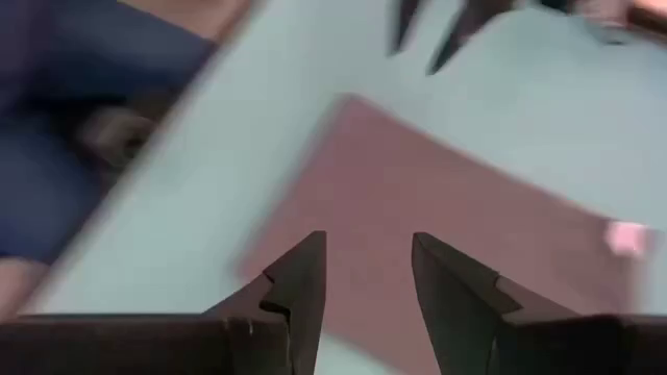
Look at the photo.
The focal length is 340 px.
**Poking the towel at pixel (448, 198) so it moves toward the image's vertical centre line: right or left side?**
Right.

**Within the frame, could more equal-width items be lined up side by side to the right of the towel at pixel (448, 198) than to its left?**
No.

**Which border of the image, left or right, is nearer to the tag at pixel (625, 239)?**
Right.

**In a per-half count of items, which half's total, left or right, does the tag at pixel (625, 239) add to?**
Right.

